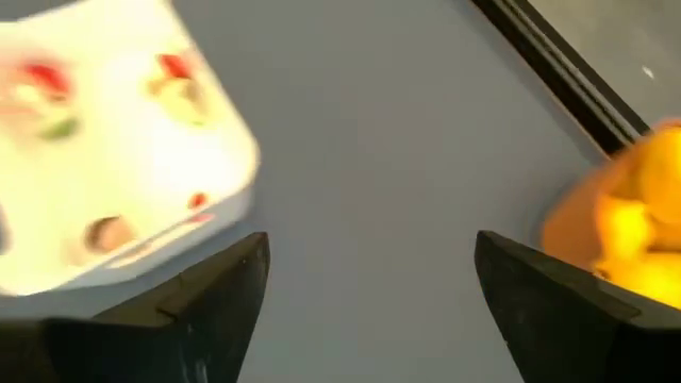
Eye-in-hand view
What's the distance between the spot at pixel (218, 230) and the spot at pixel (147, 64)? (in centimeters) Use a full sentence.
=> As the crow flies, the spot at pixel (218, 230) to the spot at pixel (147, 64) is 15.8 centimeters.
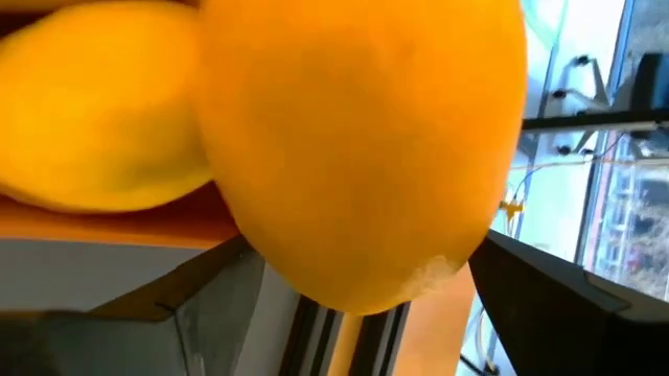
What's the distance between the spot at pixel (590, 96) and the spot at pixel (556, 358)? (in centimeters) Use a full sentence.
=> As the crow flies, the spot at pixel (590, 96) to the spot at pixel (556, 358) is 302.7 centimeters.
